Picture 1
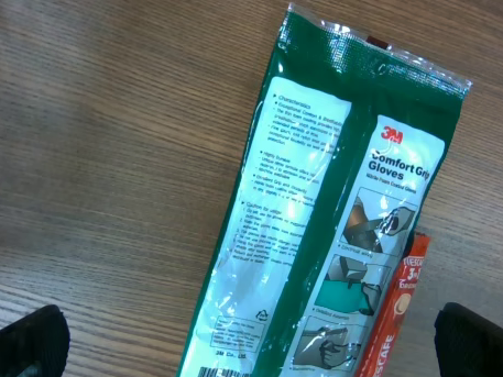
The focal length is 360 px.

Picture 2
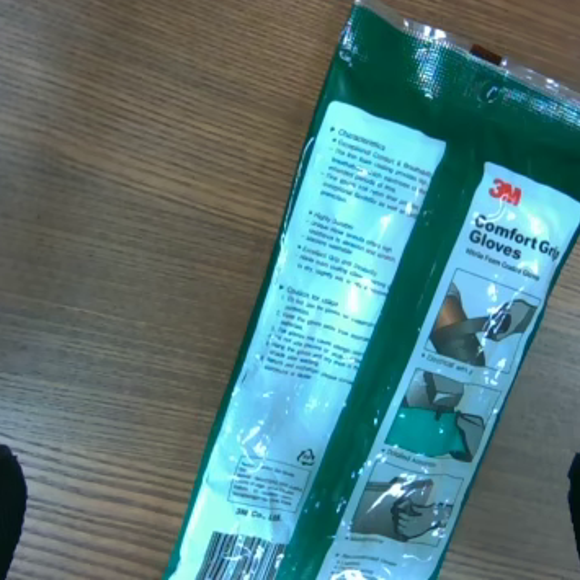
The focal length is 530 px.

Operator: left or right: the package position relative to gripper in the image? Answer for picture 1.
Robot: Right.
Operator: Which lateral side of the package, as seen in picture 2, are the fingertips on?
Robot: Left.
